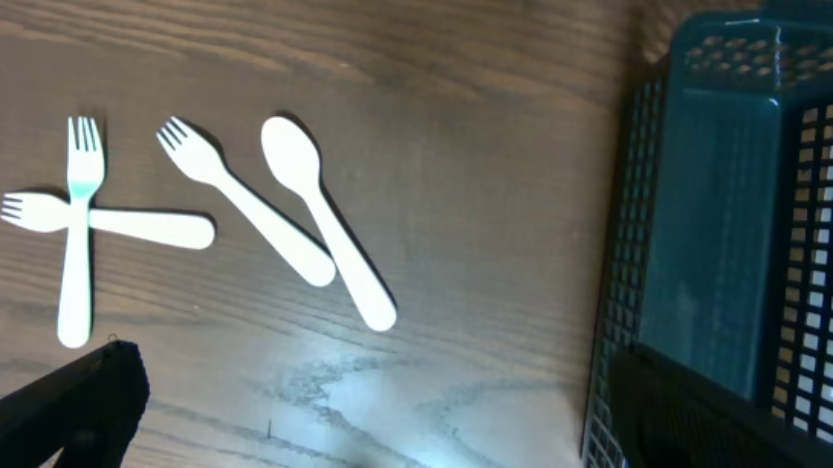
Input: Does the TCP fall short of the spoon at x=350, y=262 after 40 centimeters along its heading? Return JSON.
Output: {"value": false}
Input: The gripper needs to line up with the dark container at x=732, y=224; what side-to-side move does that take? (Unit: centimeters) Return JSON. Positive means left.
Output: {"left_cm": -24.0}
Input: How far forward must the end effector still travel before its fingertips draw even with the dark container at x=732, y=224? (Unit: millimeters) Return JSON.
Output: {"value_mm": 211}
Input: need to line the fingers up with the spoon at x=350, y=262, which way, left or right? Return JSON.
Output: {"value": "left"}
